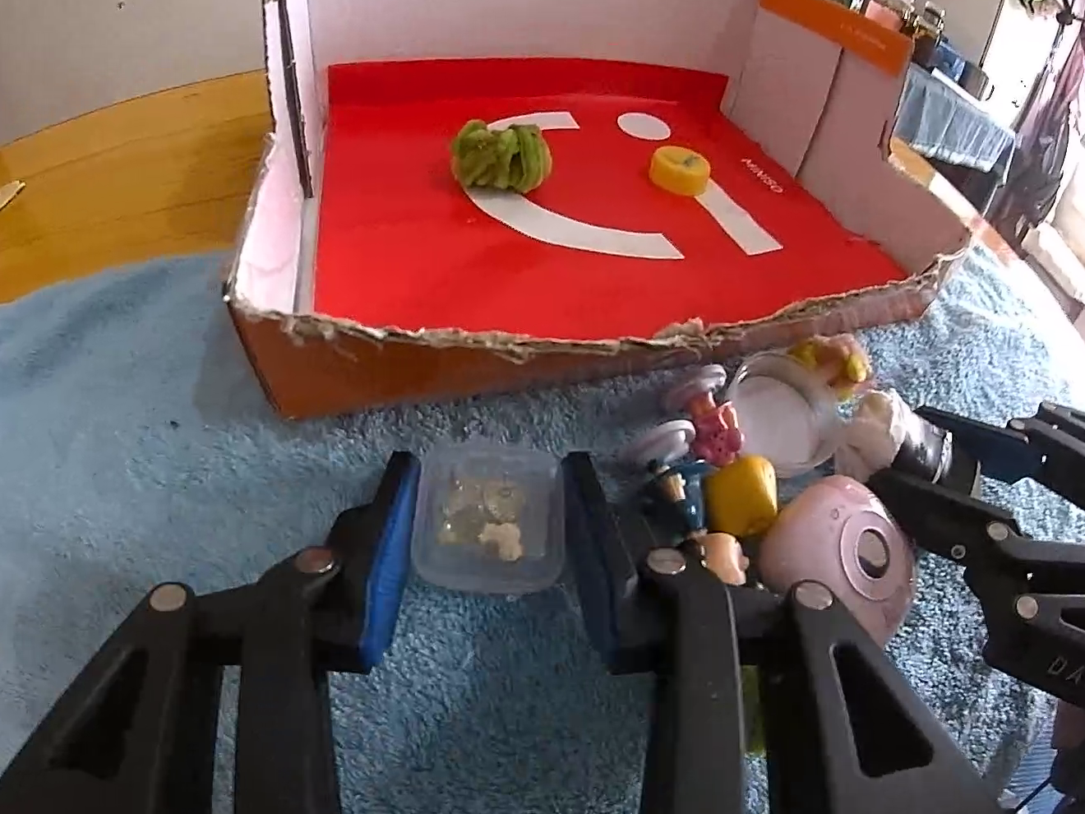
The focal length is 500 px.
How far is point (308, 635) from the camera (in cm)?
6.1
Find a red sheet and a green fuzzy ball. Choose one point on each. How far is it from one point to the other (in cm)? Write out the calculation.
Red sheet: at (408, 253), depth ≈ 17.4 cm
Green fuzzy ball: at (513, 156), depth ≈ 19.1 cm
Gap across the image ≈ 5.7 cm
Depth gap = 19.1 - 17.4 = 1.7 cm
Straight-line distance = sqrt(gap across the image^2 + depth gap^2) = sqrt(5.7^2 + 1.7^2) = 5.9 cm
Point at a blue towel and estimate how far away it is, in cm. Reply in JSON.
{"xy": [84, 442], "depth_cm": 11.7}
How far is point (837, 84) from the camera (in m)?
0.201
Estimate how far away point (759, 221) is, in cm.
20.7
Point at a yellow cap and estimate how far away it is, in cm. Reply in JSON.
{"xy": [682, 171], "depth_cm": 21.3}
